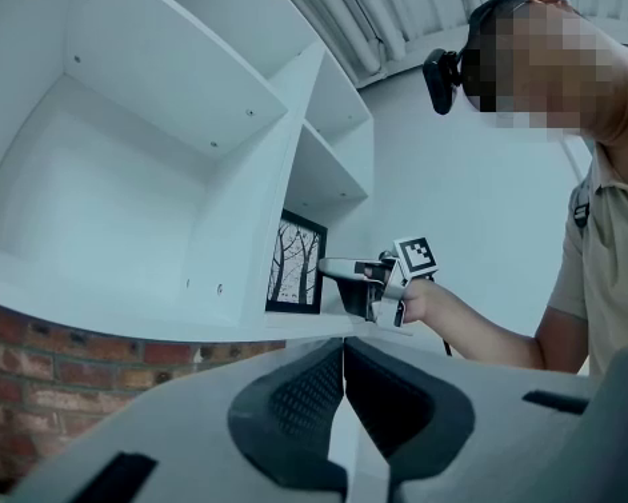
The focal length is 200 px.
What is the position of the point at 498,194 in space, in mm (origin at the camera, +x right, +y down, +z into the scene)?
(692, -213, 561)

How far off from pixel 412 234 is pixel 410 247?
1.707 feet

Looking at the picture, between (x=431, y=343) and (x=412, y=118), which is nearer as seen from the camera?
(x=431, y=343)

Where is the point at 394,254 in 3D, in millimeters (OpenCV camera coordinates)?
(125, 5, 300)

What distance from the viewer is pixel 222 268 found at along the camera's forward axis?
26.6 cm

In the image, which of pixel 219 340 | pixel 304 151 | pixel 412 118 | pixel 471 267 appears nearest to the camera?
pixel 219 340

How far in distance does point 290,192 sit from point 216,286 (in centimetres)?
34.1

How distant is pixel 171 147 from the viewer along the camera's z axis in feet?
1.146

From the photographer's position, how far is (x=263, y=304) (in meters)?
0.229

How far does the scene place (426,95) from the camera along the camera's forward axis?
0.865 meters

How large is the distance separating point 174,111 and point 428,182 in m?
0.888

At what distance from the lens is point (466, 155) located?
0.669 metres

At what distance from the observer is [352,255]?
48.3 centimetres

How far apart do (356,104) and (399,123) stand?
57.8cm

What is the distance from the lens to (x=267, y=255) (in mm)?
238

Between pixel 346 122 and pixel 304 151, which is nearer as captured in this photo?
pixel 304 151

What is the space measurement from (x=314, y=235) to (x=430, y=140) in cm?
86.8

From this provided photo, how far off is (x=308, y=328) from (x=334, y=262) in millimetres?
110

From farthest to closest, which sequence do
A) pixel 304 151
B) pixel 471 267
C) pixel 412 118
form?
pixel 412 118 → pixel 471 267 → pixel 304 151

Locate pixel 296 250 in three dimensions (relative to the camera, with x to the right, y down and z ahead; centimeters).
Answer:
(-2.8, -0.2, 32.9)

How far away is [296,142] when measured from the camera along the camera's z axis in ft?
0.934

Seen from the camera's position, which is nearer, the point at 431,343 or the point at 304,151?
the point at 304,151

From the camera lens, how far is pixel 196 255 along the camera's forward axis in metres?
0.341
